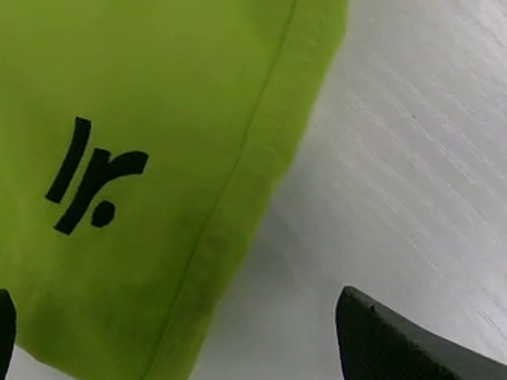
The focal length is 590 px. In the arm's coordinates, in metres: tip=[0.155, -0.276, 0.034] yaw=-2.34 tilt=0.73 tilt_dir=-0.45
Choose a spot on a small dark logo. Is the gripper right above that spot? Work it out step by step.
Small dark logo: pixel (88, 180)
Spot straight below the gripper: (177, 288)
Offset right in the image ≈ -0.027 m
Offset up in the image ≈ 0.028 m
Image right, in the arm's axes = (cos(yaw), sin(yaw)) = (cos(-2.34), sin(-2.34)) = (-0.696, -0.718)
Image up, in the arm's axes = (-sin(yaw), cos(yaw)) = (0.718, -0.696)
Move = offset right × image right + offset up × image up = -0.027 × (-0.696, -0.718) + 0.028 × (0.718, -0.696) = (0.039, 0.000) m
Goal = tip + move = (0.155, -0.276) + (0.039, 0.000) = (0.194, -0.276) m
Distance to move = √(0.039² + 0.000²) = 0.039 m
Lined up (within 0.02 m)? 0.039 ≥ 0.02, so no
